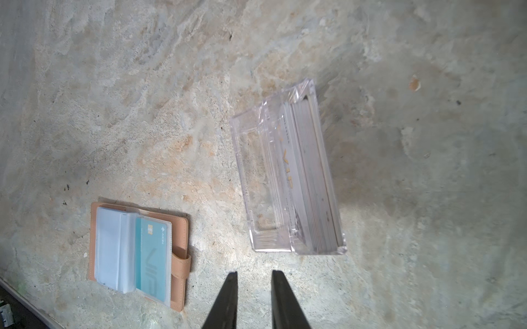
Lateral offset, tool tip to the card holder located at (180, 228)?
Left by 9.1 centimeters.
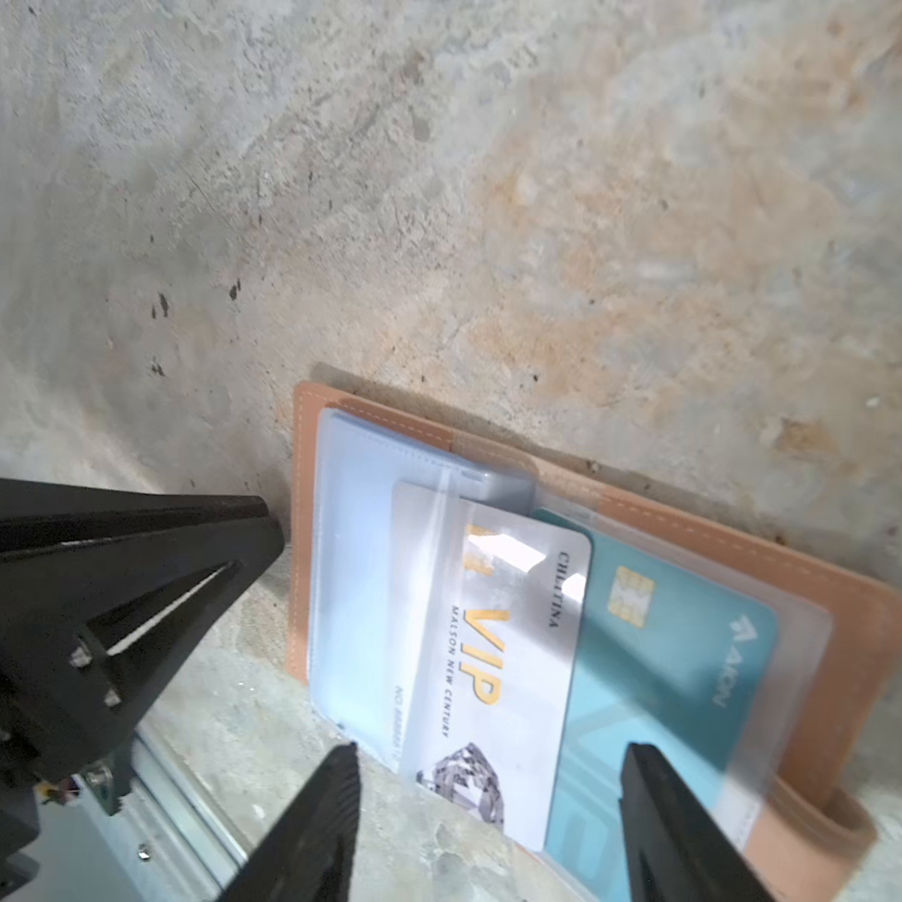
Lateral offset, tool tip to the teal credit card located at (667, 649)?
Right by 3.7 centimeters.
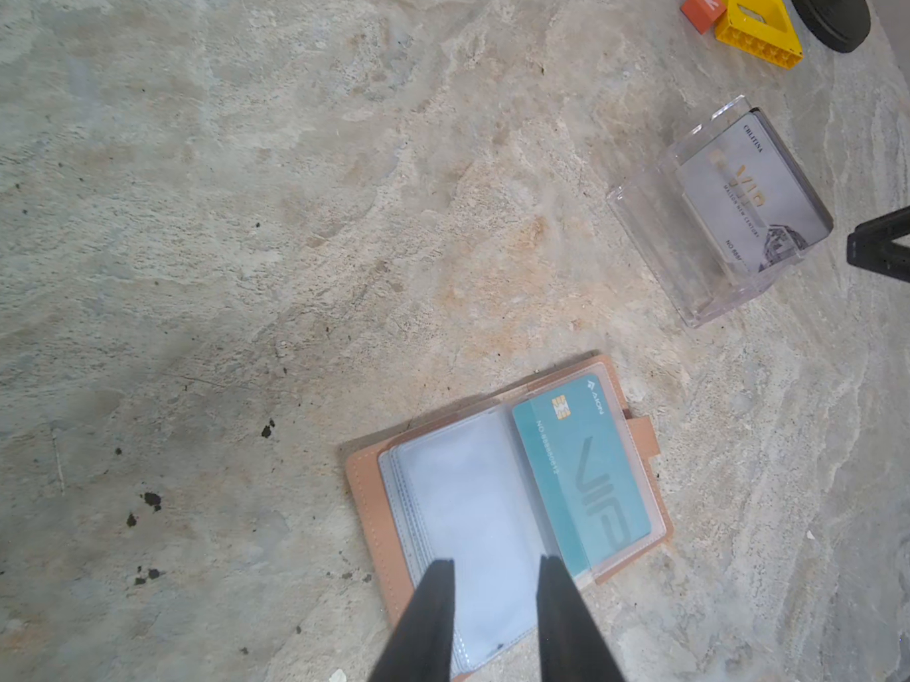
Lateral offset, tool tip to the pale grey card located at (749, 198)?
Right by 16.0 centimeters.
